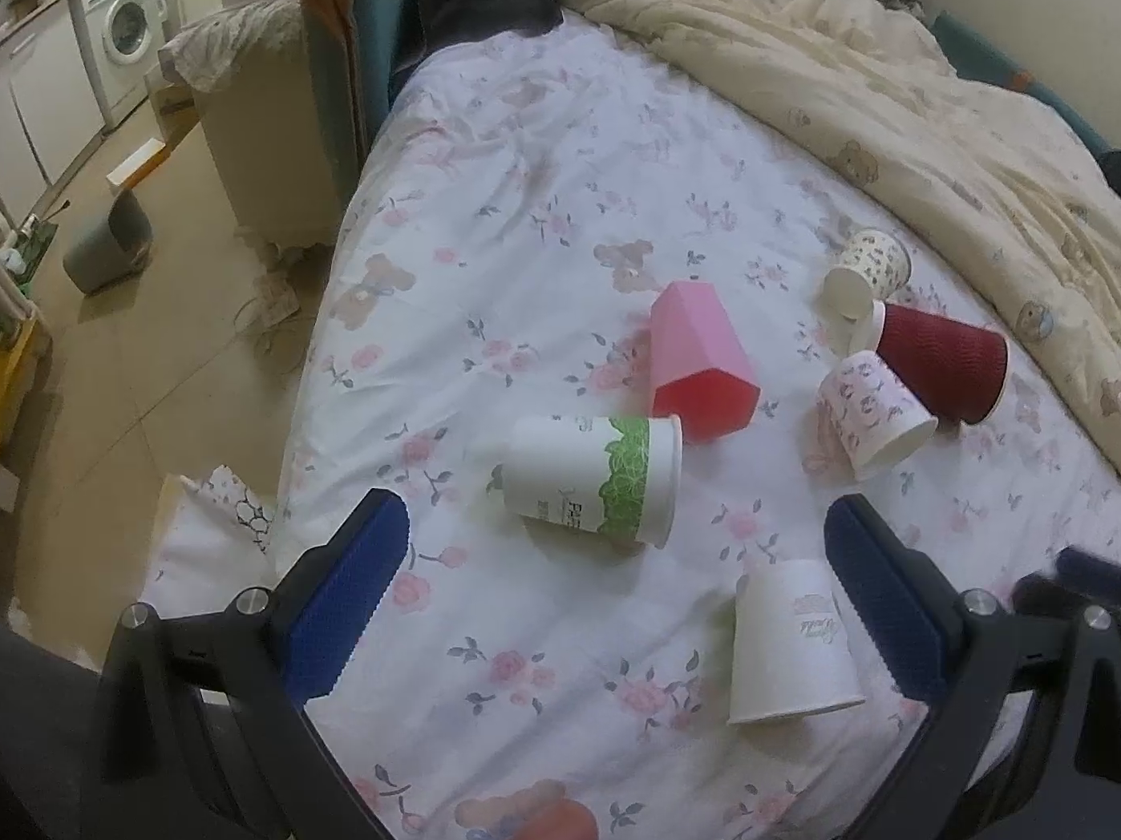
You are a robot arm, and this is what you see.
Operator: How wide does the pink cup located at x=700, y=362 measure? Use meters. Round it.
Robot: 0.06 meters
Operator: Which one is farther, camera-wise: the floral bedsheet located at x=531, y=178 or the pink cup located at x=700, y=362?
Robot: the floral bedsheet
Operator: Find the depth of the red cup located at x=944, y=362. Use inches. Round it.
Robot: 13 inches
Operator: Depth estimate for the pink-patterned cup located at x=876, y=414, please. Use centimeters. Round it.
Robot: 28 centimeters
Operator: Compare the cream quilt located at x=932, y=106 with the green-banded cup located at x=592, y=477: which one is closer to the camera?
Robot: the green-banded cup
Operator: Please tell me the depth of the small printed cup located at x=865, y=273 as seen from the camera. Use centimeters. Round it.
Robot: 38 centimeters
